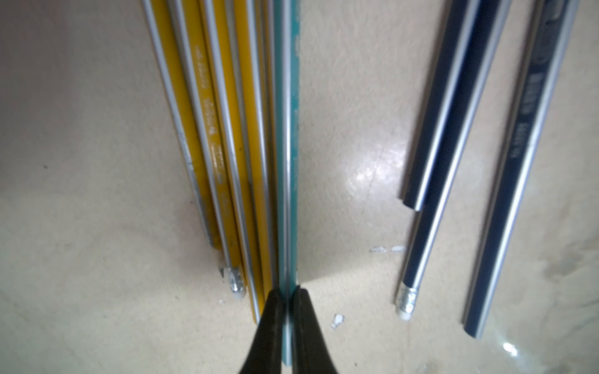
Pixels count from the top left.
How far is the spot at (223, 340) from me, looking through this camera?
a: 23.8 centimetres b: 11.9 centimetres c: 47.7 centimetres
b
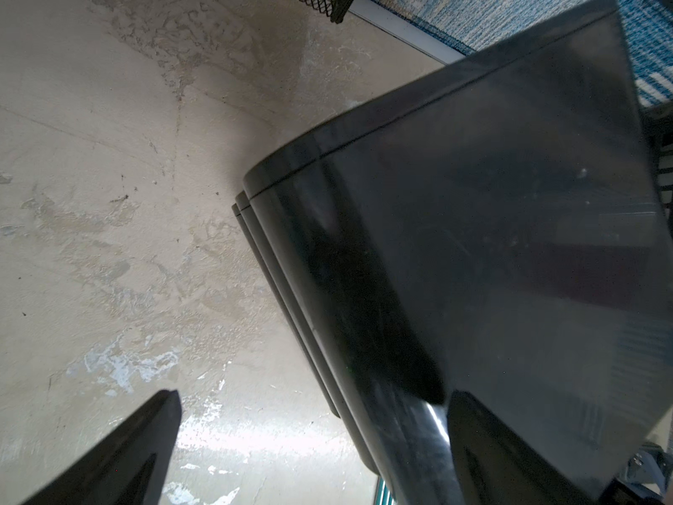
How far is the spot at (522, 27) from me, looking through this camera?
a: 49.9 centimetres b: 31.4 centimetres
b
